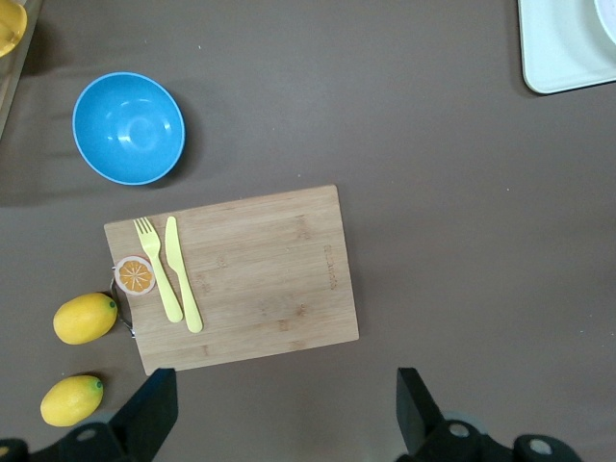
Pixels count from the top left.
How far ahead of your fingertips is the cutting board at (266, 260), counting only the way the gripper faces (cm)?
37.2 cm
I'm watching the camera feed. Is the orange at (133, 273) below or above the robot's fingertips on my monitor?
above
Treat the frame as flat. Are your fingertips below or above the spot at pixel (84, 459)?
above
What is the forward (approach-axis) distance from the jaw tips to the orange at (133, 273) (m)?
0.360 m
